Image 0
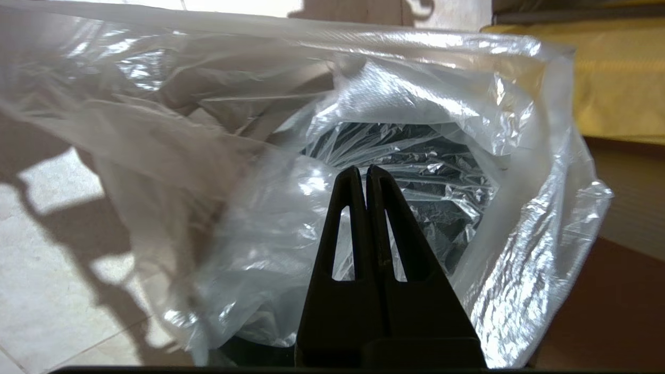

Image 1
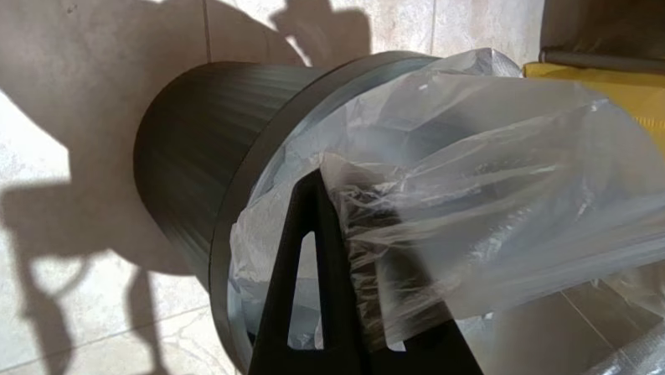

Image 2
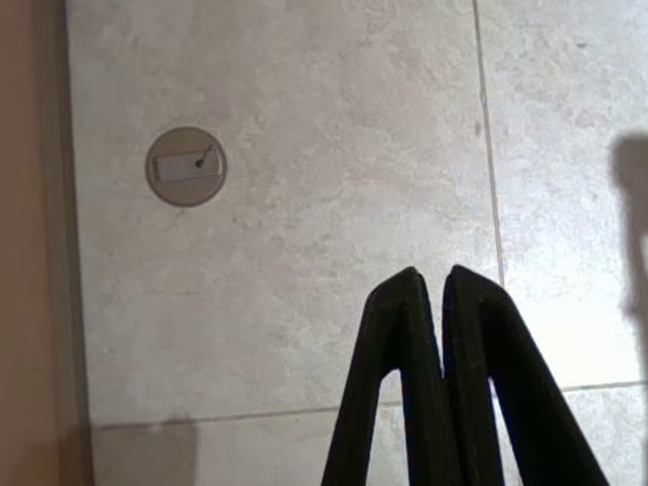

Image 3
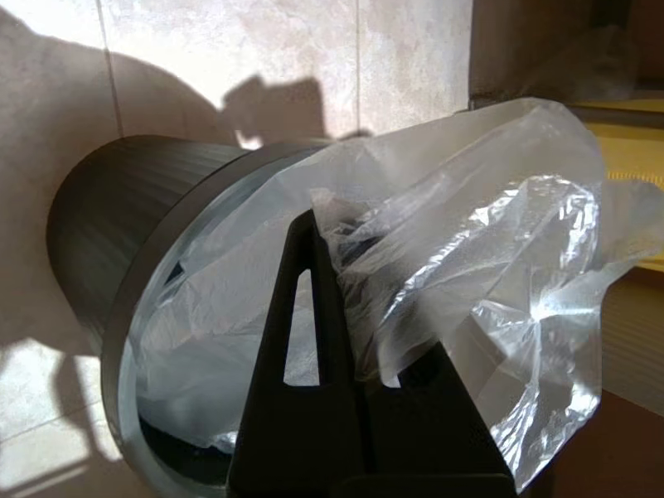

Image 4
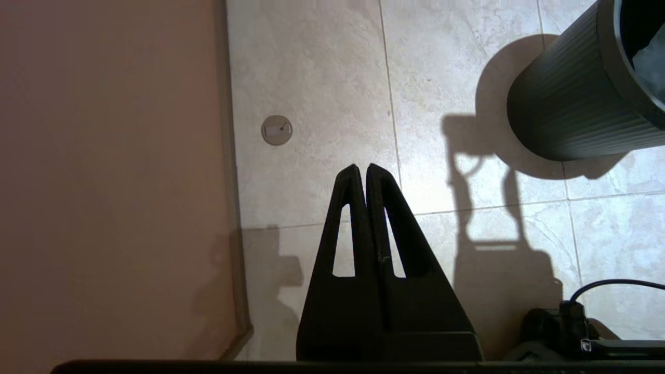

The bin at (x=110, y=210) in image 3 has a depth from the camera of 373 millimeters.
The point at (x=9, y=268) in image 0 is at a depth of 360 millimeters.
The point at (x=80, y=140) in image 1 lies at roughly 507 millimeters from the camera.
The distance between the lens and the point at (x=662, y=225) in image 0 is 559 millimeters.
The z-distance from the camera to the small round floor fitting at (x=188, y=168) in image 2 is 653 millimeters.
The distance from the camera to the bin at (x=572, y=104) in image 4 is 453 millimeters.
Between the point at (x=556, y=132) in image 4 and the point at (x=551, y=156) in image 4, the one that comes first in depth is the point at (x=556, y=132) in image 4.
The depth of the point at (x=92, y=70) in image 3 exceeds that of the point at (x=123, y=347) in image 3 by 236 millimeters.
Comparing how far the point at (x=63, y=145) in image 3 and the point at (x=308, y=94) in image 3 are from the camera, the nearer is the point at (x=63, y=145) in image 3.
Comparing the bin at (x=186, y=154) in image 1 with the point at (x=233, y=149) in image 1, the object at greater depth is the bin at (x=186, y=154) in image 1.
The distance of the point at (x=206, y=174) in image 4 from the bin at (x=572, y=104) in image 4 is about 526 millimeters.
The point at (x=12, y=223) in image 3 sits 472 millimeters from the camera.
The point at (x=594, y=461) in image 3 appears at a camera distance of 1193 millimeters.
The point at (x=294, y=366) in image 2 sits 623 millimeters from the camera.
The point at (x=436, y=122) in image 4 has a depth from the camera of 647 millimeters.
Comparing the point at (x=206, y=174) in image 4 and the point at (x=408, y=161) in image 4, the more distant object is the point at (x=408, y=161) in image 4.
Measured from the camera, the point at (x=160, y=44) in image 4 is 411 millimeters away.
